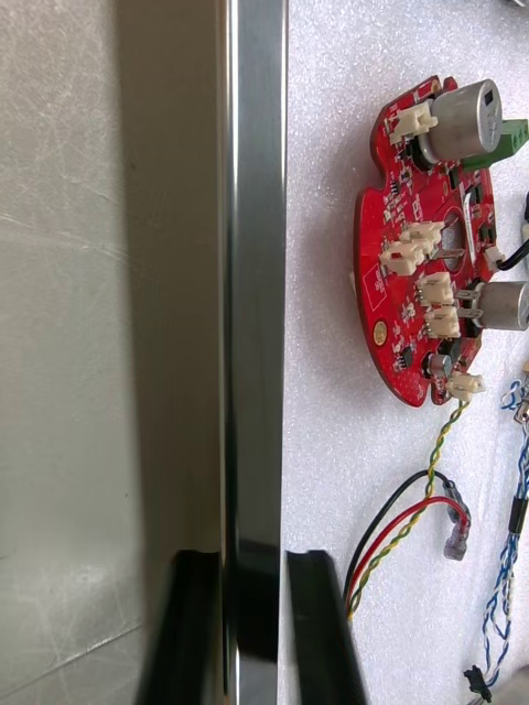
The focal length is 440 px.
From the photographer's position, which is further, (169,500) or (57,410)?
(169,500)

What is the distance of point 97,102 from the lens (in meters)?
0.082

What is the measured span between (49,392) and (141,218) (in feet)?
0.133

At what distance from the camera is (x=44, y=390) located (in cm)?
8.7

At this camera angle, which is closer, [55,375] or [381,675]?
[55,375]

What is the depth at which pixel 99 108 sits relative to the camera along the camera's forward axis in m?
0.083

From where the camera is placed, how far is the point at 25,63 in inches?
2.88

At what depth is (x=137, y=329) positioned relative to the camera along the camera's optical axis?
0.314ft

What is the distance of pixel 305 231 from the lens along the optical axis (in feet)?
0.446

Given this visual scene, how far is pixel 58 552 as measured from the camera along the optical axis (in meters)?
0.094

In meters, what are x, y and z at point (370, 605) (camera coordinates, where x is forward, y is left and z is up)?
(0.191, -0.051, -0.112)

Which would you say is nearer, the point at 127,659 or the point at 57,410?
the point at 57,410

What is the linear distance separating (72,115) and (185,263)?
36mm

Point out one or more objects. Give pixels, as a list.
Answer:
- circuit board [431, 237]

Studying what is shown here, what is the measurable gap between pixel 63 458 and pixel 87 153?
6.2 cm

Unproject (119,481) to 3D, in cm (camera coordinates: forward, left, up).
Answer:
(10.0, 3.1, -3.0)

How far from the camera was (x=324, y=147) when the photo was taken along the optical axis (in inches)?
5.33

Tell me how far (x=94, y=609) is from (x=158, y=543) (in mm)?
20
